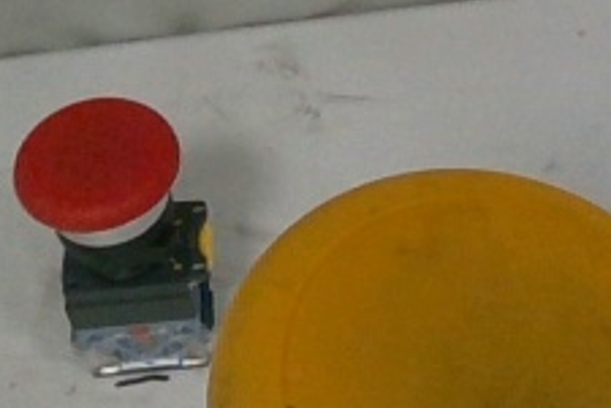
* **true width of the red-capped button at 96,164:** 3.7cm
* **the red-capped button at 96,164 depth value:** 24.4cm
